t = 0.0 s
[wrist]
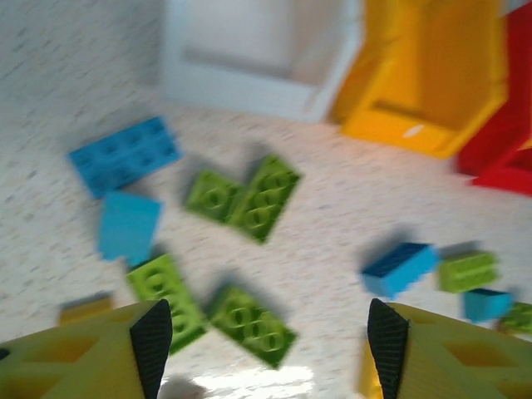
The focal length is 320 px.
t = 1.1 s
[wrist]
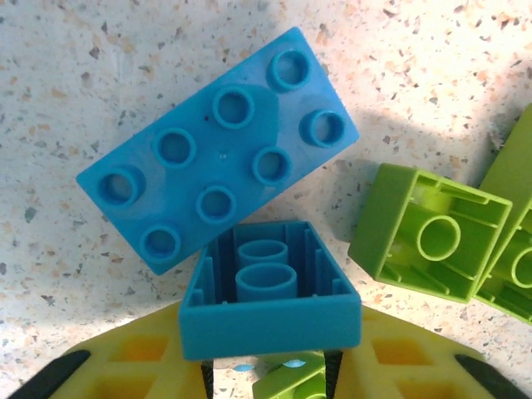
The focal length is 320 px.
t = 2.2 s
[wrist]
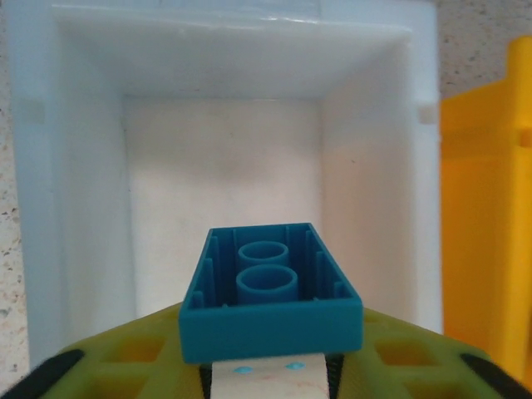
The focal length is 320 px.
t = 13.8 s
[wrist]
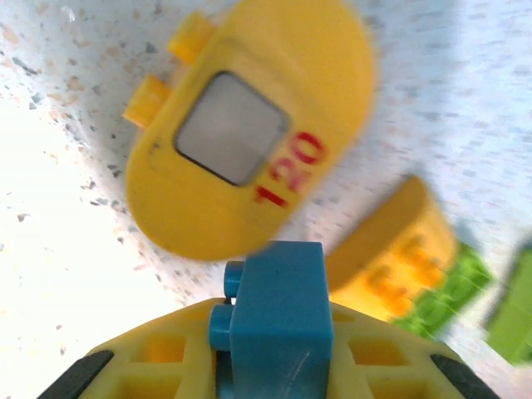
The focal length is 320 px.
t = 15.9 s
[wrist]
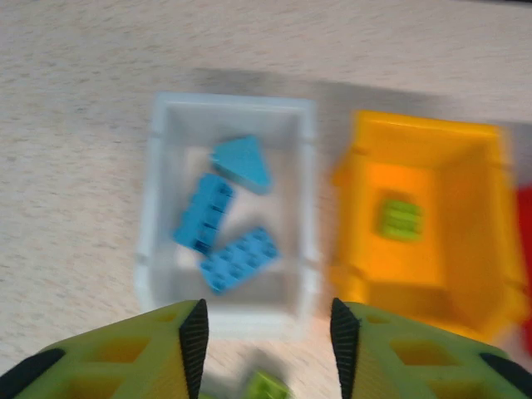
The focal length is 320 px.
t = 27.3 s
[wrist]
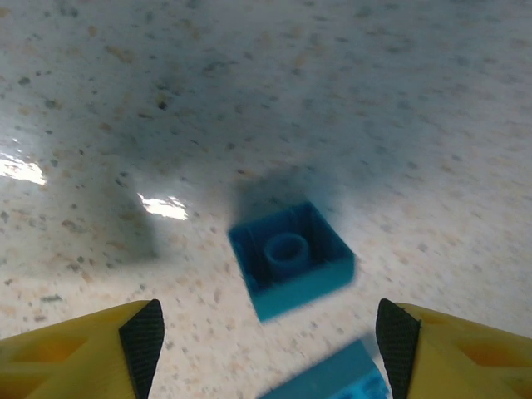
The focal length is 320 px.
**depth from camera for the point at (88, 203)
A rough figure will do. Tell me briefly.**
Estimated at 0.09 metres.

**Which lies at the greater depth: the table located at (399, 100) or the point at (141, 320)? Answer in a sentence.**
The more distant is the table located at (399, 100).

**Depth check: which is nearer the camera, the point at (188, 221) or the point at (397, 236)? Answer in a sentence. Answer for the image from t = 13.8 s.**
Pretty sure it's the point at (188, 221).

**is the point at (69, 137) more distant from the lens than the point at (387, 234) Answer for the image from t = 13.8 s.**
No

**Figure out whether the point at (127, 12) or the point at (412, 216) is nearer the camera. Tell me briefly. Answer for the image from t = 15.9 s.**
Looks like the point at (412, 216).

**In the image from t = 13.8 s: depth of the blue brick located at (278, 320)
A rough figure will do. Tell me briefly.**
Maybe 0.06 metres.

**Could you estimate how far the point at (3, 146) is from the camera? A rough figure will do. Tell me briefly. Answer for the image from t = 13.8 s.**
Maybe 0.08 metres.

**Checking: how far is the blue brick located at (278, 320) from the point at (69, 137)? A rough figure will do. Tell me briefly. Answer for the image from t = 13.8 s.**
~0.07 metres

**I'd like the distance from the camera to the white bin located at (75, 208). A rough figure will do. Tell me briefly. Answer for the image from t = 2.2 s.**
0.09 metres, roughly.

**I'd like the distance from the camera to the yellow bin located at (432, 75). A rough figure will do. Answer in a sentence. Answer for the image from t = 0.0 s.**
The depth is 0.32 metres.

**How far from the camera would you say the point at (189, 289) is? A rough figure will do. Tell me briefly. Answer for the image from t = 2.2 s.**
Somewhere near 0.07 metres.

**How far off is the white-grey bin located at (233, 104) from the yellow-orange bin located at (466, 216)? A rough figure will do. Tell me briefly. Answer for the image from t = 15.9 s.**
Straight line: 0.21 metres.

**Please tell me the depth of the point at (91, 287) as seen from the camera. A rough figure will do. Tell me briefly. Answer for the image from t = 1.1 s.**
0.10 metres or so.

